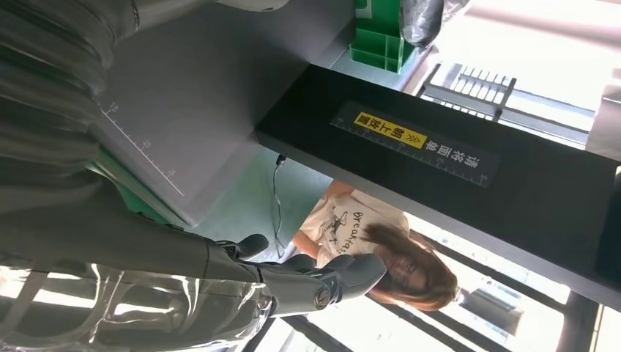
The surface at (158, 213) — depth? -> 31.5 cm.
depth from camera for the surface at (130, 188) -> 27.8 cm.
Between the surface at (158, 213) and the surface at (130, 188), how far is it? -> 4.7 cm.
